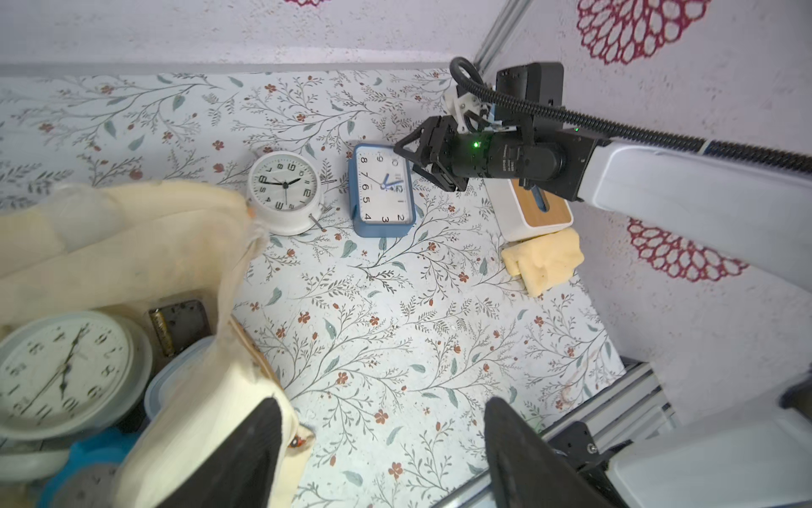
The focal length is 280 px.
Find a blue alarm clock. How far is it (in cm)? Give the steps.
Location: (383, 186)
Edges: (379, 143), (384, 237)
Apparent size = sqrt((384 - 379)**2 + (237 - 143)**2) = 94 px
Physical size ~ 15.6 cm
Distance = focal length * physical size / apparent size = 280 * 15.6 / 94 = 46.5 cm
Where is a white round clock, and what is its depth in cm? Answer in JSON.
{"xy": [284, 184], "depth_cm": 41.0}
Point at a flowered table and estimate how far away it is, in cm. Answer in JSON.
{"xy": [396, 329], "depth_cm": 43.4}
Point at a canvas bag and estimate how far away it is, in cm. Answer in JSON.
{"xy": [131, 246], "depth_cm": 23.6}
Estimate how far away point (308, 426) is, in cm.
36.4
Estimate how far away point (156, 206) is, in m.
0.23
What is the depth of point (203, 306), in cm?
33.1
